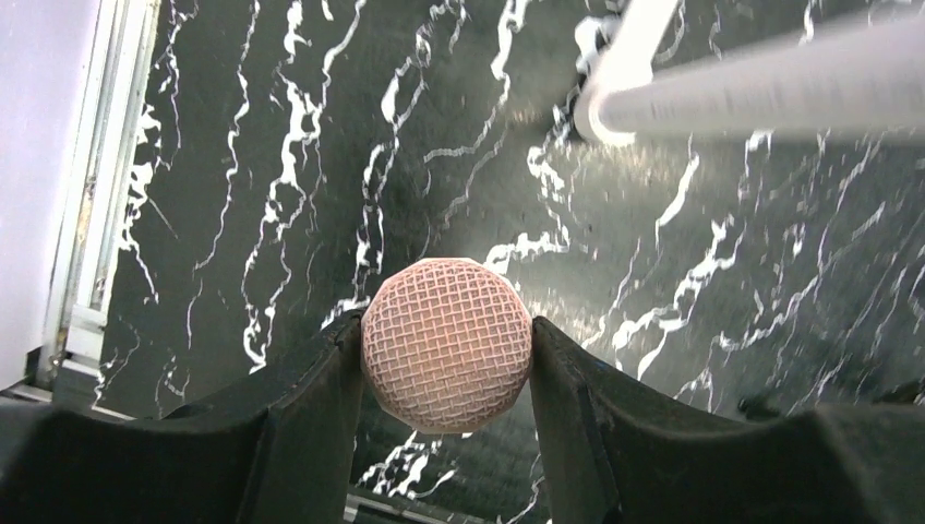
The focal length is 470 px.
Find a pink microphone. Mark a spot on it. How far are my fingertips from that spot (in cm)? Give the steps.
Where the fingertips would meet: at (446, 323), depth ≈ 14.9 cm
Pink microphone: at (447, 317), depth ≈ 12.1 cm
Forward = object depth - fingertip depth = 12.1 - 14.9 = -2.8 cm
Right of the fingertips ≈ 0.1 cm
Down from the fingertips ≈ -0.5 cm
Distance = √(forward² + right² + down²) = √((-2.8)² + 0.1² + (-0.5)²) = 2.8 cm
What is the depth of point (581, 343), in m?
0.339
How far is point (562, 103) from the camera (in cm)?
29.7
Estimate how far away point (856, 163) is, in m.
0.307
